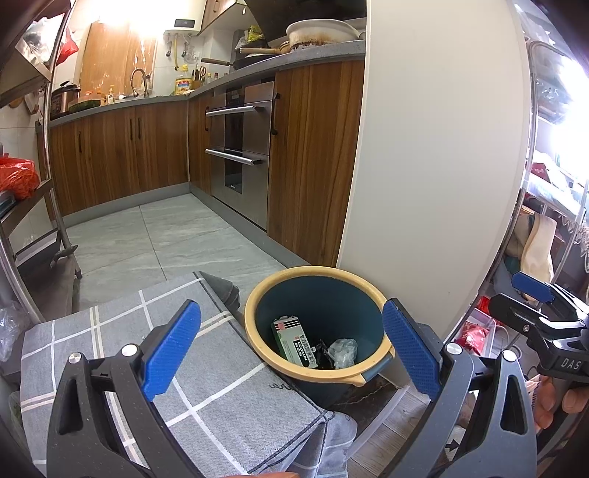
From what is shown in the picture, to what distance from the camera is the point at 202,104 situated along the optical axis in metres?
1.119

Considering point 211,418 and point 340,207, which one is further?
point 340,207

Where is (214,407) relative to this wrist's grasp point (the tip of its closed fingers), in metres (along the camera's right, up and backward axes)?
(-0.101, -0.184, -0.096)

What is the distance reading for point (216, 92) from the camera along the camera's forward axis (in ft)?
3.169

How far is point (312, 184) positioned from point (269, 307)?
1.281ft

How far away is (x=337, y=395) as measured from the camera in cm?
40.2

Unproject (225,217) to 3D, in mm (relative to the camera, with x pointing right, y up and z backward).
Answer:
(-376, 134, -1242)

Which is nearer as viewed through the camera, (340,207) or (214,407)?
(214,407)

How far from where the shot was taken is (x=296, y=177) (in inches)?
27.75

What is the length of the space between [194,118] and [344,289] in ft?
4.683

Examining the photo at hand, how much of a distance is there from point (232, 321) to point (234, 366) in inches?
3.58

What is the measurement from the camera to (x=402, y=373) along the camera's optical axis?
0.438m

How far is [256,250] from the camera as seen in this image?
100.0 centimetres

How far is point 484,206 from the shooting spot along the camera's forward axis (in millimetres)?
248

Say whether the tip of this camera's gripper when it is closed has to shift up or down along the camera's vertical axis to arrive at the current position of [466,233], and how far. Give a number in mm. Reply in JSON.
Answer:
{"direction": "up", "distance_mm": 47}

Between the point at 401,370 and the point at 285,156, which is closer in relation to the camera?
the point at 401,370

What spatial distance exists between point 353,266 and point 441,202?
239 millimetres

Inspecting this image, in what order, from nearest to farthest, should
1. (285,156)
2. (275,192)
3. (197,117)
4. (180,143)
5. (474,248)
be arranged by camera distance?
(474,248) < (285,156) < (275,192) < (197,117) < (180,143)

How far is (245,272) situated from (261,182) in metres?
0.353

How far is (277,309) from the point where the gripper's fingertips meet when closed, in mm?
344

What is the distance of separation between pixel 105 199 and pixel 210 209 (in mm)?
817

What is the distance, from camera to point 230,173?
1046mm

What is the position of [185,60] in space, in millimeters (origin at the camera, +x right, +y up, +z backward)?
(-997, 1701, -1449)

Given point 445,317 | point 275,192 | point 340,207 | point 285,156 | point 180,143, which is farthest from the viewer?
point 180,143

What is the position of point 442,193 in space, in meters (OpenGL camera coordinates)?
(0.241, 0.076, -0.299)

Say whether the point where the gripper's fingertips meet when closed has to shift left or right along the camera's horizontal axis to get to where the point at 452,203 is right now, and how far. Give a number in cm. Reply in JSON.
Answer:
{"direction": "right", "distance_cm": 25.5}

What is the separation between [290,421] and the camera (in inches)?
8.71
